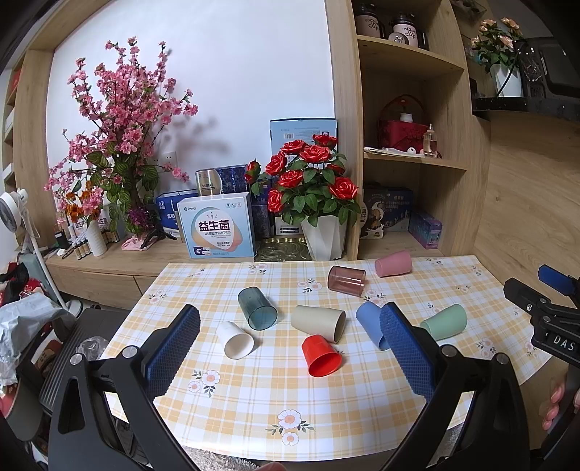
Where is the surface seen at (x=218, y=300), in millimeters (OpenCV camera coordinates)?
(-190, 163, 570)

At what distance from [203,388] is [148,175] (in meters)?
0.95

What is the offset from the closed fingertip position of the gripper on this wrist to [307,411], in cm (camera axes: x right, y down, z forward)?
(3.3, 25.2, 16.3)

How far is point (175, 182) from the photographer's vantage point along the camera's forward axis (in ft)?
3.32

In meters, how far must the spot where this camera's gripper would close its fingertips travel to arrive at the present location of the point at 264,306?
0.35

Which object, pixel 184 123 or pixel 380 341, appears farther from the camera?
pixel 184 123

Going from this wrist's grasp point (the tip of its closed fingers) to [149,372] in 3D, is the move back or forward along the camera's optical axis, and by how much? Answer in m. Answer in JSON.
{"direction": "back", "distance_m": 0.070}

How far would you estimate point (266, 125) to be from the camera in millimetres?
883

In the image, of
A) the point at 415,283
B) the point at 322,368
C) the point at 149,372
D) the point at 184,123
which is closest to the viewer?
the point at 149,372

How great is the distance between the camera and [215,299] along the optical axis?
577 mm

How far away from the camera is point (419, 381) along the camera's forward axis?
64 millimetres

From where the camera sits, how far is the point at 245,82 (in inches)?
31.21

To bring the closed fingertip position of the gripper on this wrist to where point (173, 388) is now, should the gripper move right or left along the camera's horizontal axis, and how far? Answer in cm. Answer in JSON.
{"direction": "left", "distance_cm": 22.4}

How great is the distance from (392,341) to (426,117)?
3.427 ft

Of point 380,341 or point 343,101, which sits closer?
point 380,341

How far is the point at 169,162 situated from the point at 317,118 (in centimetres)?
74.0

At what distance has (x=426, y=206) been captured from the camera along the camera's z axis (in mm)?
871

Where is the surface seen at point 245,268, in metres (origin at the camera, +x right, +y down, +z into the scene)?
(-0.141, 0.091, 0.717)

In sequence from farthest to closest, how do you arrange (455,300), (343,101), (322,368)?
(343,101), (455,300), (322,368)

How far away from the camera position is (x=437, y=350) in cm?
6.8

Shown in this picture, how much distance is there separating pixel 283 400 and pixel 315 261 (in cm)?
47.7

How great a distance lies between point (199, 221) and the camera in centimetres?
77.5

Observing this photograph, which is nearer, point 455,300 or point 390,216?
point 455,300

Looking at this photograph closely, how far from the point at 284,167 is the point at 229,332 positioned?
1.453ft

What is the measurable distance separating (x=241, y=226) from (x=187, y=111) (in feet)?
1.65

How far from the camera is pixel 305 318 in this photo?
44.1 cm

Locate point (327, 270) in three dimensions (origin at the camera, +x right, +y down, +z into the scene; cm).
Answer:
(12.1, 9.3, 68.5)
